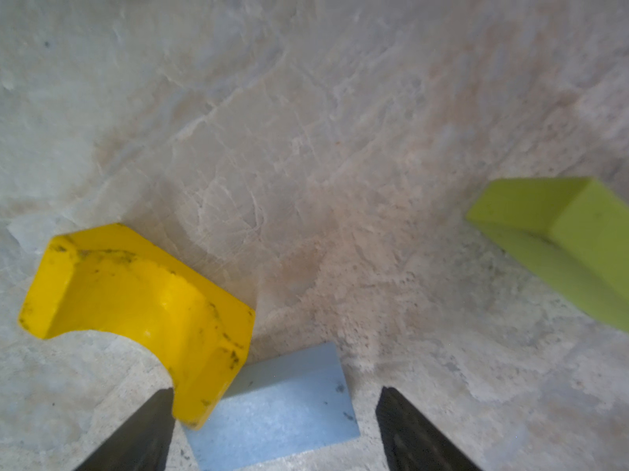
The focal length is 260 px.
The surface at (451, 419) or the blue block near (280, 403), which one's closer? The blue block near (280, 403).
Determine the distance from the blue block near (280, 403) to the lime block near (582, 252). Around 0.092 m.
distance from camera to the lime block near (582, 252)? Around 0.073 m.
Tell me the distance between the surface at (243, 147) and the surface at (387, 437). Around 0.102 m.
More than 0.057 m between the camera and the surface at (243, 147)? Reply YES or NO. YES.
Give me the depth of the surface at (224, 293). Around 0.090 m.
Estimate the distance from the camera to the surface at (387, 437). Around 0.088 m.
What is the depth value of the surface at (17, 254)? Around 0.083 m.
